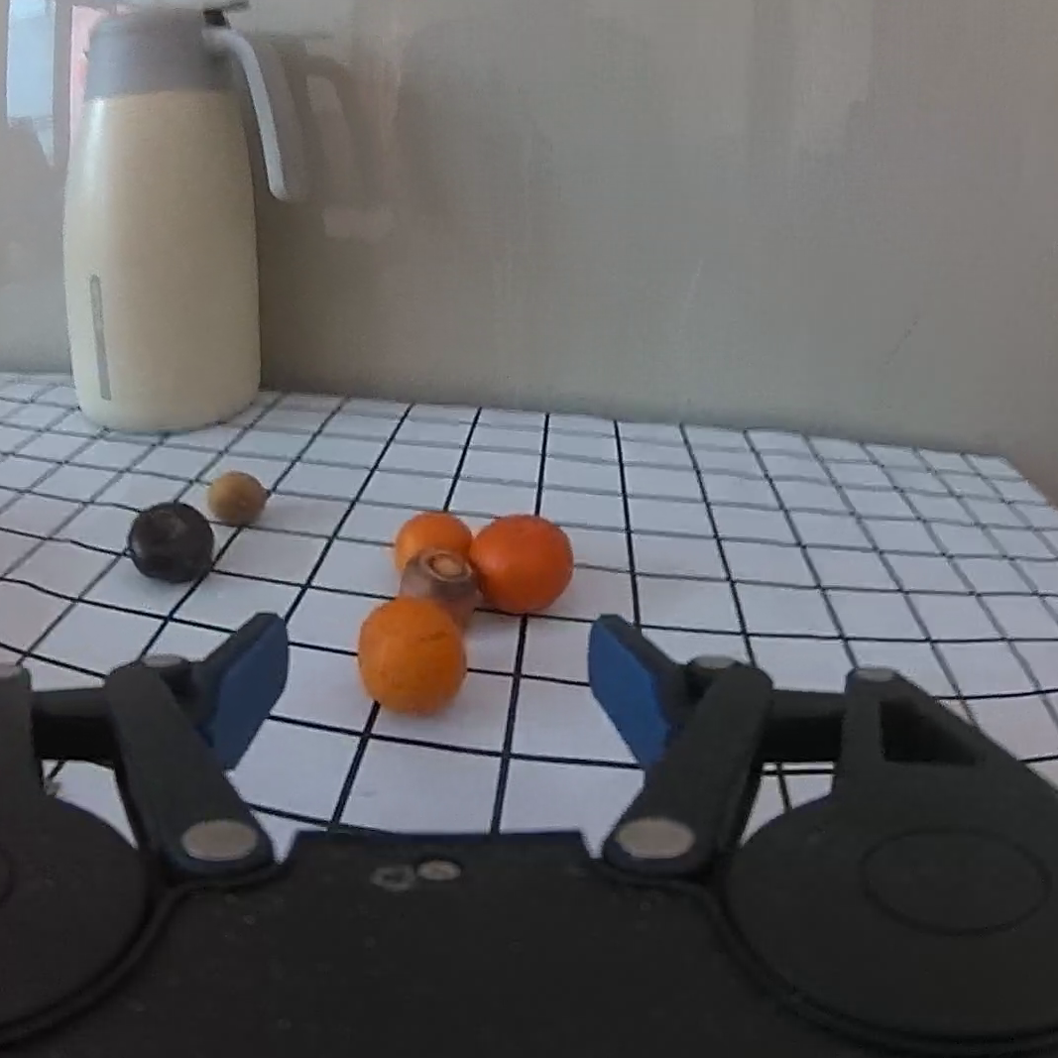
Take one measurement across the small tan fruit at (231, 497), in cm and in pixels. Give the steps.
Physical size: about 3.1 cm
Edge pixels: (205, 489), (264, 509)
Size in the image = sqrt((264 - 205)^2 + (509 - 489)^2) = 62 px
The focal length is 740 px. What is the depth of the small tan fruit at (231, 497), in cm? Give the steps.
Depth = focal length * physical size / size in the image = 740 * 3.1 / 62 = 37.0 cm
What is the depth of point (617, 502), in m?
0.40
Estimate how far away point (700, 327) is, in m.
0.49
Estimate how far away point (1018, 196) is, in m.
0.41
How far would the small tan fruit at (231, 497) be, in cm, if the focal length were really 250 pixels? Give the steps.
Depth = focal length * physical size / size in the image = 250 * 3.1 / 62 = 12.5 cm
